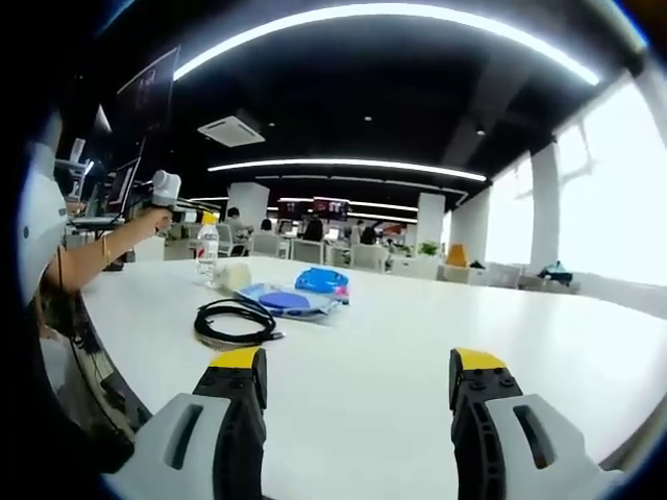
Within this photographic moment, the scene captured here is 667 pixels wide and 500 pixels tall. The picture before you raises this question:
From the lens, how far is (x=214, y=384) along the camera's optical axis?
0.065 meters

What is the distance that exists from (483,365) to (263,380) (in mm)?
107

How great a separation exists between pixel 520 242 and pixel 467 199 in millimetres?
2686

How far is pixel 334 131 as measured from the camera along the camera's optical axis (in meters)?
3.464

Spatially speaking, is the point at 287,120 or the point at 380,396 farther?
the point at 287,120

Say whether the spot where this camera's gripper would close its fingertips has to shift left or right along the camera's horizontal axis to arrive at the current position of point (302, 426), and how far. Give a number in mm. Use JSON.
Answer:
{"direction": "left", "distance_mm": 50}

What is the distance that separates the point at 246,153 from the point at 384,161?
2.992m

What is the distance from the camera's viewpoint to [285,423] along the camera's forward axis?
5.13 inches

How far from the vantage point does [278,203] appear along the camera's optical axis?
509.4 centimetres

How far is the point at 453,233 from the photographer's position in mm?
5198

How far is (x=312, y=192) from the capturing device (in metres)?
5.164

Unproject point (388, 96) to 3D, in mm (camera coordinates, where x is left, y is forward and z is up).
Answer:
(-499, 2479, 2196)

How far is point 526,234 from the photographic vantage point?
2385mm

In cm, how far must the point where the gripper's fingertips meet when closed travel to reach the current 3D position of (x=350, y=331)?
23.6

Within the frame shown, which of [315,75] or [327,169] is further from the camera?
[327,169]

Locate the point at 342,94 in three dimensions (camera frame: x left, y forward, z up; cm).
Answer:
(14.1, 251.5, 224.6)

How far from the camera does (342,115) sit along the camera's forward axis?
299.8 centimetres

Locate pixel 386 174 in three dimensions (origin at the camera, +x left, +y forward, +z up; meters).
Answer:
(-0.799, 4.955, 1.878)

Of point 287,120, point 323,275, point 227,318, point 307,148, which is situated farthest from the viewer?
point 307,148

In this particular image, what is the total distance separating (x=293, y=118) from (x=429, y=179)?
3474 mm

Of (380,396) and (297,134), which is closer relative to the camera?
(380,396)

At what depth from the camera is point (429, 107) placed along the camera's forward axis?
8.430 feet

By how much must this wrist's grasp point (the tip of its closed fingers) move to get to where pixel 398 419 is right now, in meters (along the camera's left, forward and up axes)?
(-0.029, 0.022, -0.089)

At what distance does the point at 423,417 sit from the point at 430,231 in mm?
5335

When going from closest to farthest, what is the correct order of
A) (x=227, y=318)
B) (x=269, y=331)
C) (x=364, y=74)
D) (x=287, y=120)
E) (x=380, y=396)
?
1. (x=380, y=396)
2. (x=269, y=331)
3. (x=227, y=318)
4. (x=364, y=74)
5. (x=287, y=120)

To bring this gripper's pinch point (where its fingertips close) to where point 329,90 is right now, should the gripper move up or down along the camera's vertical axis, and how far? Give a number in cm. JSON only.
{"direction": "up", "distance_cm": 231.3}

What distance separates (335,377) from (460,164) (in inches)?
188.29
